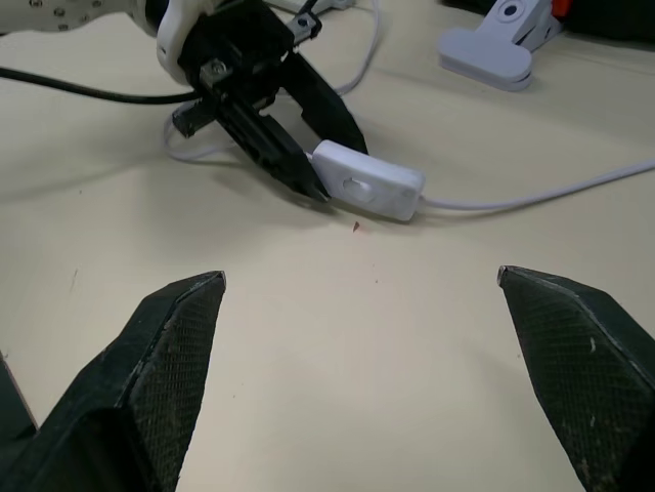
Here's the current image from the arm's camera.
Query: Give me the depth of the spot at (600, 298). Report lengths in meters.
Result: 0.073 m
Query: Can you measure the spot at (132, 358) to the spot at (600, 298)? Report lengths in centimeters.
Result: 8.2 cm
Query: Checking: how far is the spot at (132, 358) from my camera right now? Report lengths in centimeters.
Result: 6.3 cm
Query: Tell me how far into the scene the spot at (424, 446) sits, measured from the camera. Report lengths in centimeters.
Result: 15.2 cm
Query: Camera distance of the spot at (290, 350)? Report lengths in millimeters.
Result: 182 mm
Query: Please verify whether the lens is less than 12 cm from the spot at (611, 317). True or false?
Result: True
